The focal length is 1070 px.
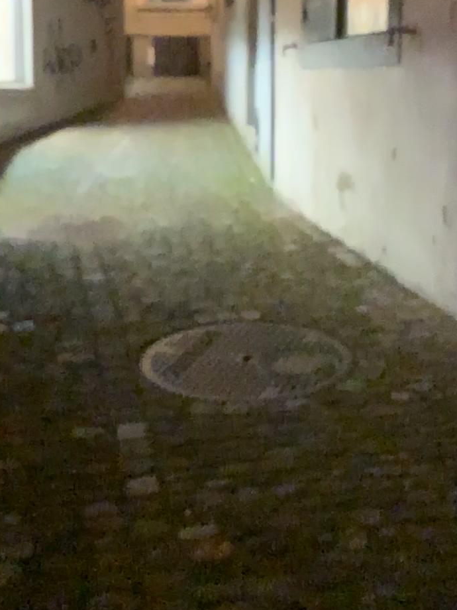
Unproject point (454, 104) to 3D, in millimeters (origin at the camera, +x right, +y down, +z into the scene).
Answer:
(808, -713, 3746)

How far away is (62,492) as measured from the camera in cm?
272

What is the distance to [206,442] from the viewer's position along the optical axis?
2990 mm

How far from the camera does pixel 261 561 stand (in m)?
2.41

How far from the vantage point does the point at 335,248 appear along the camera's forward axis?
492cm

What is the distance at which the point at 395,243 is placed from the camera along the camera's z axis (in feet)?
14.6

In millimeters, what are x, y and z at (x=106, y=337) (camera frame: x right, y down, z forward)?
(-429, 114, 3797)

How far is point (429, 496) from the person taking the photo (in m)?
2.67

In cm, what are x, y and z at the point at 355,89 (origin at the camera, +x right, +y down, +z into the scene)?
(59, -99, 483)

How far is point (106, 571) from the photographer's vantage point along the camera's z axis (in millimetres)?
2372

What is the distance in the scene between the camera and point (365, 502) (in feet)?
8.69

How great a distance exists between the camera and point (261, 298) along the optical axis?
4.22m
